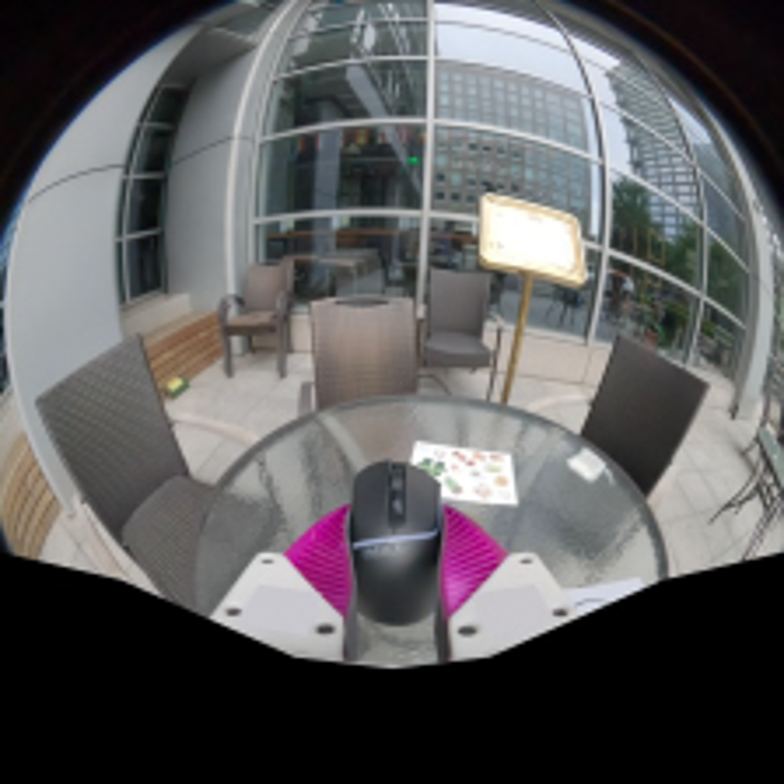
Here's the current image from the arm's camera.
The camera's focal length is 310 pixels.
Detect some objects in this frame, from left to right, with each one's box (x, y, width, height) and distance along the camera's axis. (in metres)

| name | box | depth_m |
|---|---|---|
| wooden bench | [144, 312, 80, 84] | 2.405 |
| yellow object | [164, 378, 25, 21] | 2.209 |
| brown wicker chair | [217, 259, 77, 119] | 2.700 |
| brown wicker chair | [301, 298, 115, 115] | 1.410 |
| white paper with pictures | [410, 441, 108, 63] | 0.586 |
| brown wicker chair | [424, 270, 76, 129] | 2.459 |
| sign stand | [480, 192, 108, 210] | 0.961 |
| white paper sheet | [567, 578, 77, 38] | 0.310 |
| white napkin | [567, 448, 39, 35] | 0.603 |

